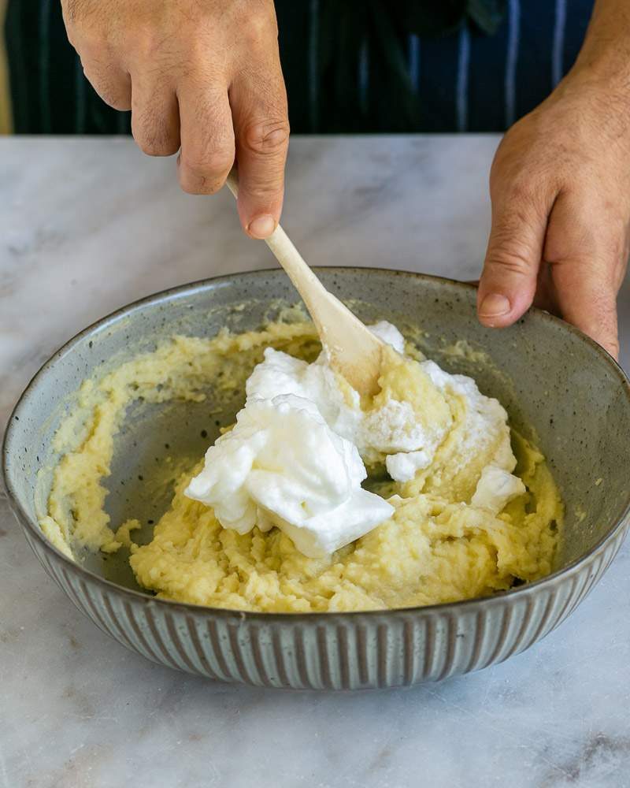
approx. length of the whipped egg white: 6 inches.
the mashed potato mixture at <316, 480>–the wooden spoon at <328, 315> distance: 4 inches.
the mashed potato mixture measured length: 9 inches.
